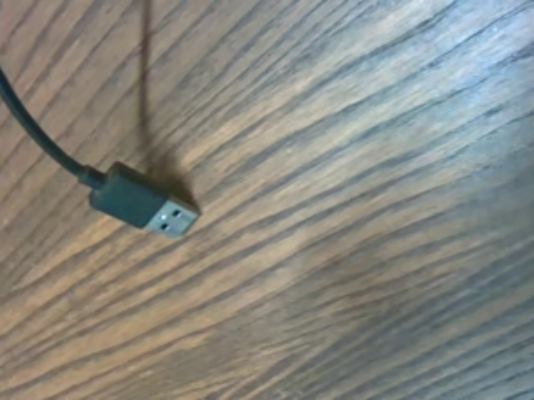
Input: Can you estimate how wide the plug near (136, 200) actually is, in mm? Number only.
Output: 15
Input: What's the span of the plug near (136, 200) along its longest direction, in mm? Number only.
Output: 32
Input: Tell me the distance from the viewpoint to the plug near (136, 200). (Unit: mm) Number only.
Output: 168
